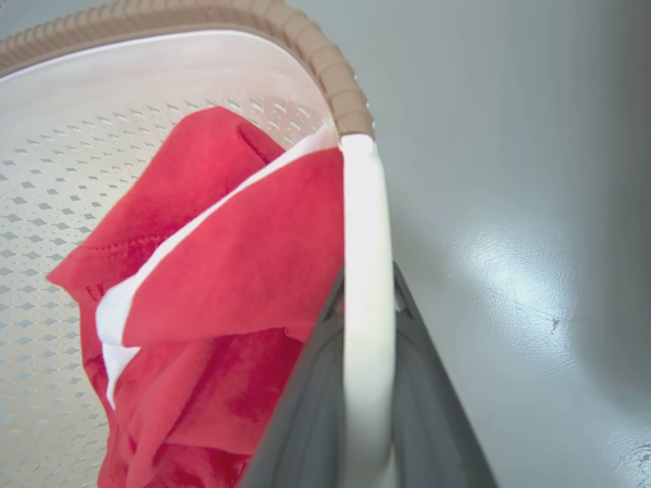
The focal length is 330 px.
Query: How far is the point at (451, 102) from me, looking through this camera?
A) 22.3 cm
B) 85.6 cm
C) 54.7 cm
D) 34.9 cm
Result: D
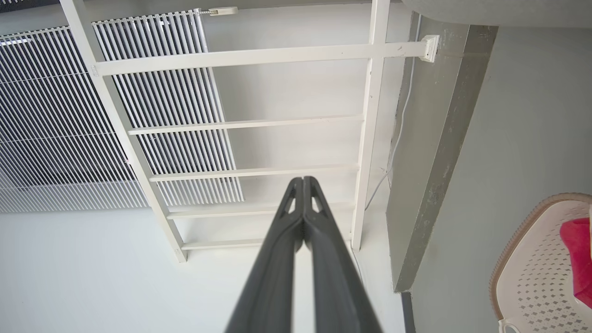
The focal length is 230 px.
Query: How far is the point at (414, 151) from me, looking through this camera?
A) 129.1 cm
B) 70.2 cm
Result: B
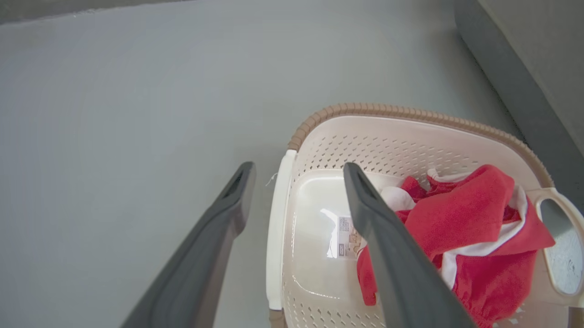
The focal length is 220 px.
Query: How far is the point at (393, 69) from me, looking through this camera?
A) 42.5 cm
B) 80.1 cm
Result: A
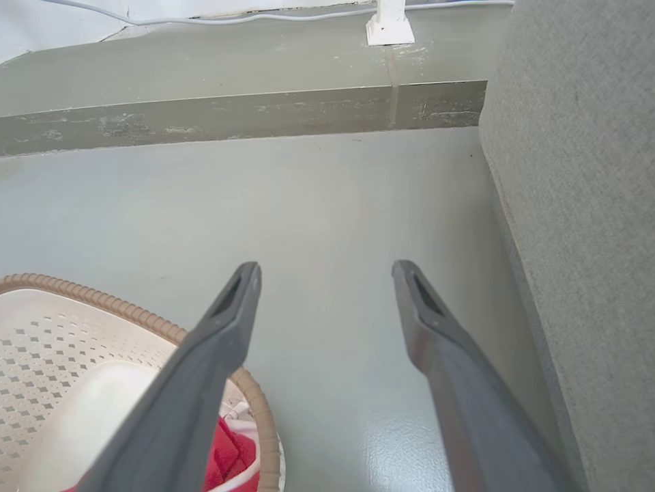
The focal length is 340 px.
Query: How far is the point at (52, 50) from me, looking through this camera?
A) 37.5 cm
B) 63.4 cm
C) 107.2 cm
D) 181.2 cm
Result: B
